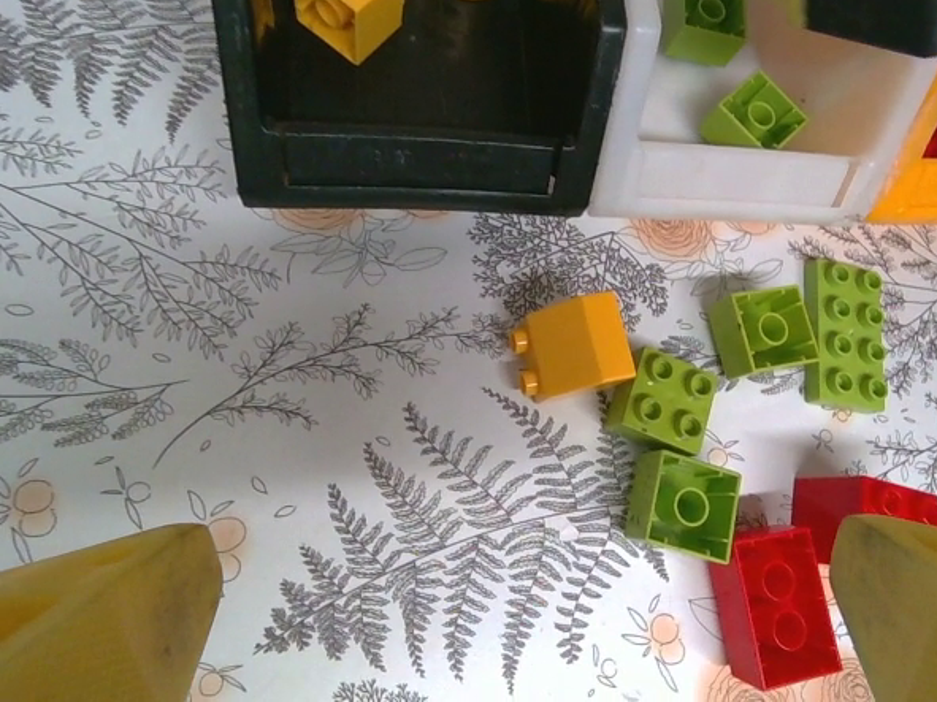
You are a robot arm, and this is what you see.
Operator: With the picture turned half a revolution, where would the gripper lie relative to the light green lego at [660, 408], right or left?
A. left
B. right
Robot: B
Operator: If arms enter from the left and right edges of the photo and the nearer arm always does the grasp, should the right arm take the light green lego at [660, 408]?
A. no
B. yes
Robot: B
